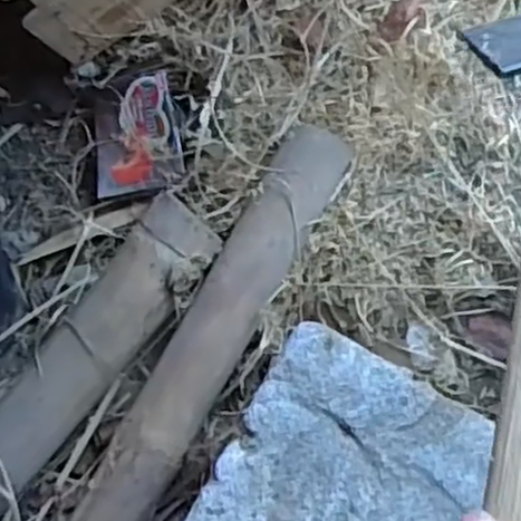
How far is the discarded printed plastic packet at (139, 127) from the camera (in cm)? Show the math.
Edge pixels: (141, 74), (141, 193)
Real size ≈ 8.3 cm
Size in pixels = 193 - 74 = 119 px
Focal length ≈ 780 px
Distance = focal length · real size / size in pixels = 780 · 8.3 / 119 = 54.4 cm
